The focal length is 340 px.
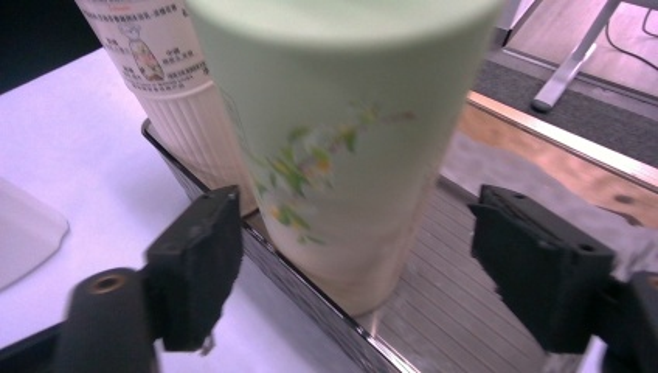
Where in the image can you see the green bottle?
(342, 132)

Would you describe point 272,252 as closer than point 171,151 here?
Yes

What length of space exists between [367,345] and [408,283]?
0.296 feet

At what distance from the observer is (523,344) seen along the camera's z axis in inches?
7.71

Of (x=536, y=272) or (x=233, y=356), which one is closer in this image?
(x=536, y=272)

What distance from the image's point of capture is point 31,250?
0.23 metres

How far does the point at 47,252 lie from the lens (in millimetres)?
236

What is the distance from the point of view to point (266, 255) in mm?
172

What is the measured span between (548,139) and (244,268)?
8.07 inches

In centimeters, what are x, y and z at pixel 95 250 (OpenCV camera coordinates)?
(-16.8, 4.7, 24.2)

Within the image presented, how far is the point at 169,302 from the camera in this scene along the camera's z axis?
0.221 feet

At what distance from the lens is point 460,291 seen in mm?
215

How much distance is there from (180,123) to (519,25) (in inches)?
69.10

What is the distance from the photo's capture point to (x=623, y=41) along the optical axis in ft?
4.66

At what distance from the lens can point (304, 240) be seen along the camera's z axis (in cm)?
12.8

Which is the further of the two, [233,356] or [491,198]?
[233,356]

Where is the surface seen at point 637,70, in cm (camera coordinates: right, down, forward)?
(120.8, -45.1, 131.3)

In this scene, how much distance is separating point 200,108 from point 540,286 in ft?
0.51
